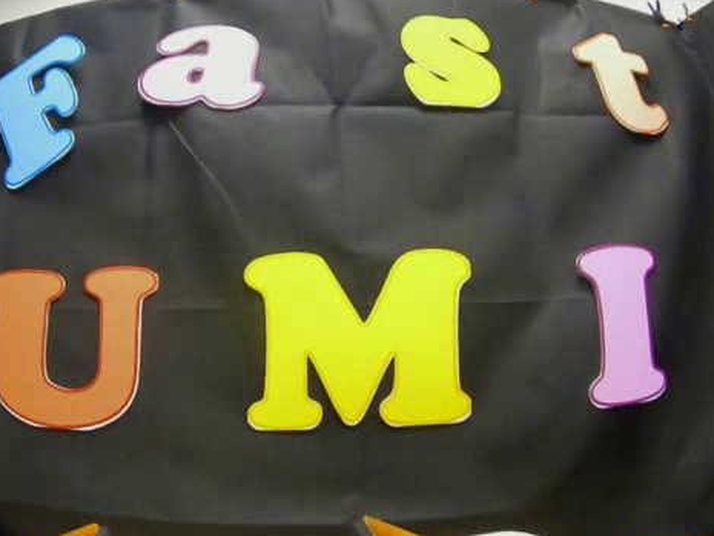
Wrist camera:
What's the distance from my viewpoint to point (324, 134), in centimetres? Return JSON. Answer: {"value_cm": 81.7}
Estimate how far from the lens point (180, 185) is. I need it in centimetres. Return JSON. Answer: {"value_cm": 76.3}
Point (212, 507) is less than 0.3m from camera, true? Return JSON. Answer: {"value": false}
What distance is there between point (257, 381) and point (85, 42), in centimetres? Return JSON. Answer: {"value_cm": 86.9}
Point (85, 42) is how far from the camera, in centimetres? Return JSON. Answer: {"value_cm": 82.0}
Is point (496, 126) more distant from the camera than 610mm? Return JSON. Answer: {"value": true}
